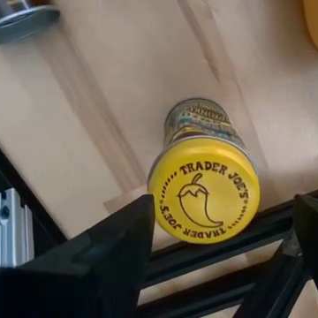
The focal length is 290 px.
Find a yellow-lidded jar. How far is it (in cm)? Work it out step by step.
Location: (203, 191)
Opposite edges: (148, 190), (247, 154)
Size in pixels = sqrt((247 - 148)**2 + (190 - 154)**2) = 105 px
Actual size ~ 4.3 cm
Depth = focal length * actual size / size in pixels = 290 * 4.3 / 105 = 11.9 cm
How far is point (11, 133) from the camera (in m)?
0.219
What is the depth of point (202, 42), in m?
0.198
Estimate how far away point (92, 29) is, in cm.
19.2
